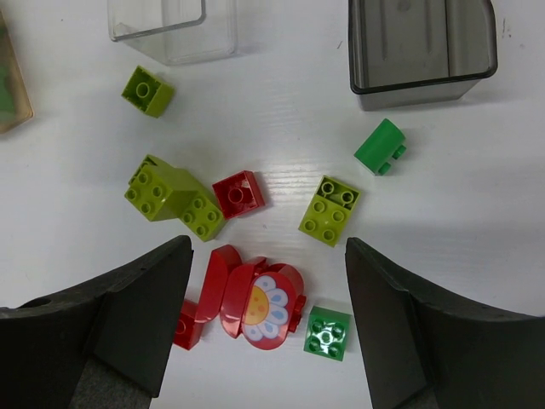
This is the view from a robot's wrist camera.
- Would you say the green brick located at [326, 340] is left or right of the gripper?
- right
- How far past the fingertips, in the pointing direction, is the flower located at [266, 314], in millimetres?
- approx. 19 millimetres
